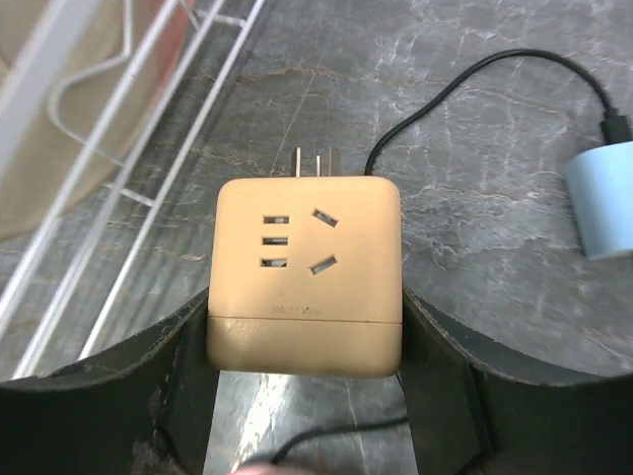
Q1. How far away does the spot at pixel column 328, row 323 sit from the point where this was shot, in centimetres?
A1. 11.3

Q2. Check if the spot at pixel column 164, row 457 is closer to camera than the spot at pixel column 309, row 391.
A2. yep

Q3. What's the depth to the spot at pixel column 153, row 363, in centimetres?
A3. 8.1

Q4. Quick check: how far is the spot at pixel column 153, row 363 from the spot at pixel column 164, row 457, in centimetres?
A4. 2.3

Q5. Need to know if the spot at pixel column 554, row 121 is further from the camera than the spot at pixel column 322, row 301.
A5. yep

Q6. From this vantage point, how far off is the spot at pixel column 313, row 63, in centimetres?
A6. 22.3

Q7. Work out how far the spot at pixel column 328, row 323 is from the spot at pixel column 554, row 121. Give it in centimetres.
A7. 15.6

